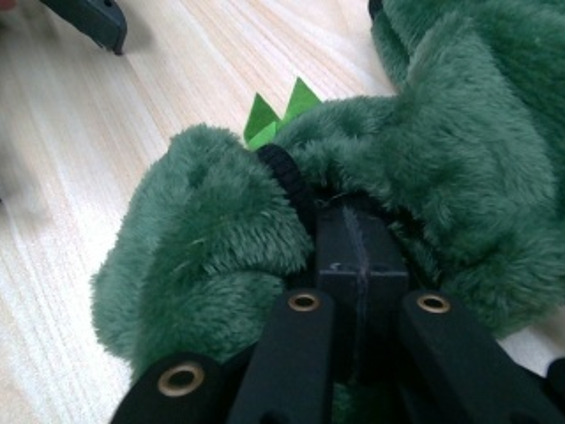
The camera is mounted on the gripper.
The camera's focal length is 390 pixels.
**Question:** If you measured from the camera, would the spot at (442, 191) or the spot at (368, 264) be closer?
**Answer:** The spot at (368, 264), it seems.

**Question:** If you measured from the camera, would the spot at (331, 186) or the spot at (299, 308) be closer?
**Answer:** The spot at (299, 308), it seems.

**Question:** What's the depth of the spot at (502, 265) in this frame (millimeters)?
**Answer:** It's roughly 93 mm from the lens.

